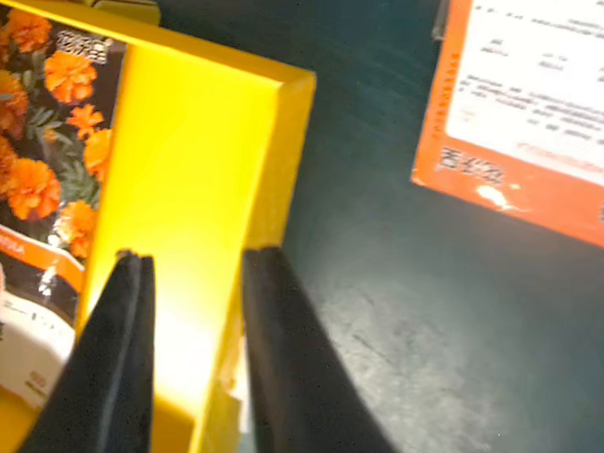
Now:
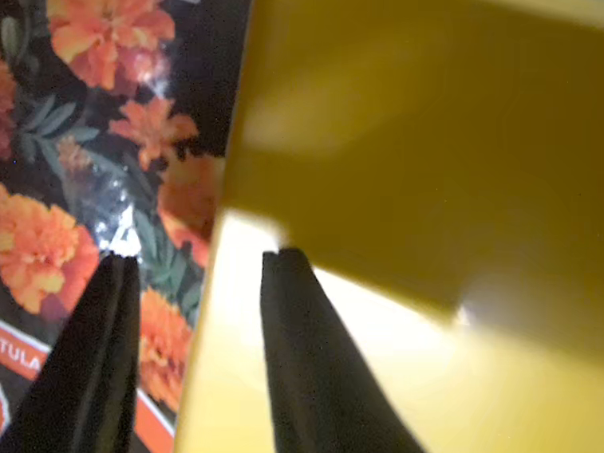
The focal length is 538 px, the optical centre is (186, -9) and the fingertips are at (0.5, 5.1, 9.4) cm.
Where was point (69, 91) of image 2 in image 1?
[50, 104]
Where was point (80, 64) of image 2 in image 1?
[56, 91]
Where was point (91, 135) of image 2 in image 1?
[58, 125]
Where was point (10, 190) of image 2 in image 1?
[19, 155]
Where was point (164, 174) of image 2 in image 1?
[88, 141]
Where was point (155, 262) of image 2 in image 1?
[82, 186]
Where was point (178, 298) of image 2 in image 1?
[89, 200]
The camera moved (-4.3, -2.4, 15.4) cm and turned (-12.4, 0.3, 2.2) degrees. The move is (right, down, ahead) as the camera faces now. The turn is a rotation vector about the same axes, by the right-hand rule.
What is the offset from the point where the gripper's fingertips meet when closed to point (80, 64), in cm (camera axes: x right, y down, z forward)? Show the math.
In image 1: (56, 91)
Lens distortion: small, but non-square pixels can throw off triangulation
Depth by eye: about 10.9 cm
Right of the camera = (x - centre x) * depth / focal length = (80 - 186) * 10.9 / 538 = -2.1 cm
Down from the camera = (y - centre y) * depth / focal length = (64 - (-9)) * 10.9 / 538 = 1.5 cm
Offset = (right, down, depth) - fingertips = (-2.1, 1.5, 10.9) - (0.5, 5.1, 9.4) = (-2.6, -3.6, 1.5) cm
If I closed now, would that point be between the fingertips? no
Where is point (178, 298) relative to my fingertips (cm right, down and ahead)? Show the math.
In image 1: (89, 200)
Lens distortion: small
With the camera's turn undone = (89, 200) rotated by (12.4, -0.3, -2.2) degrees = (97, 78)
Parallax in y = 78 - 298 = -220 px
Pixels from centre = 78 - (-9) = 87 px
Depth = (focal length * move down - pixels from centre * move ahead) / parallax = (538 * (-2.4) - 87 * 15.4) / (-220) = (-1291.2 - 1339.8) / (-220) = -2631 / (-220) = 12.0 cm
Right of the camera: about -0.2 cm
Down from the camera: about 6.4 cm
Offset = (right, down, depth) - fingertips = (-0.2, 6.4, 12.0) - (0.5, 5.1, 9.4) = (-0.7, 1.3, 2.6) cm
If I closed now, would that point be between the fingertips? no
